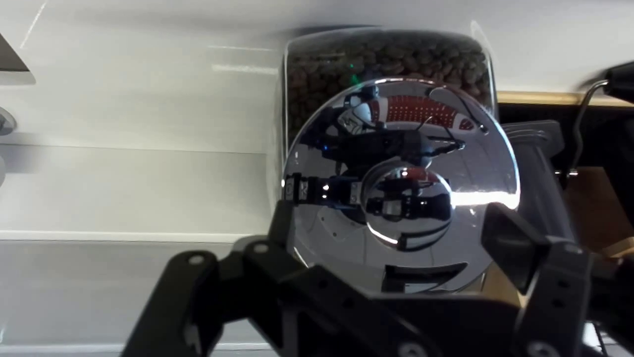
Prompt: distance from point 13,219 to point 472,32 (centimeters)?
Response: 45.3

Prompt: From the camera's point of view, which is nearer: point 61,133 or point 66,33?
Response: point 66,33

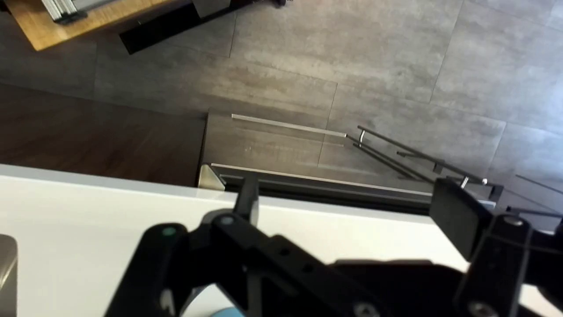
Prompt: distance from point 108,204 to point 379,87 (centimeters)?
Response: 116.1

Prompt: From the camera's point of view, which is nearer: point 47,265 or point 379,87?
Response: point 47,265

